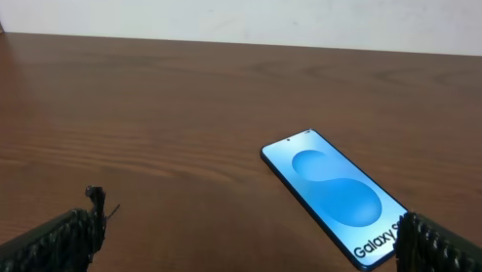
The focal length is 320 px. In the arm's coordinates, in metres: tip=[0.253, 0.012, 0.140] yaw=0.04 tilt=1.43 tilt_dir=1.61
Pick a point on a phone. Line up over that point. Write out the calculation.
Phone: pixel (350, 206)
Spot straight below the gripper: below the picture
Offset right in the picture ≈ 0.095 m
Offset up in the picture ≈ 0.125 m
Picture right, in the arm's axes = (cos(yaw), sin(yaw)) = (cos(0.04), sin(0.04)) = (0.999, 0.040)
Picture up, in the arm's axes = (-sin(yaw), cos(yaw)) = (-0.040, 0.999)
Move = offset right × picture right + offset up × picture up = 0.095 × (0.999, 0.040) + 0.125 × (-0.040, 0.999) = (0.090, 0.129) m
New position = tip + move = (0.253, 0.012) + (0.090, 0.129) = (0.343, 0.141) m
Distance to move = √(0.090² + 0.129²) = 0.157 m
Lined up to begin with (within 0.02 m)? 0.157 ≥ 0.02, so no
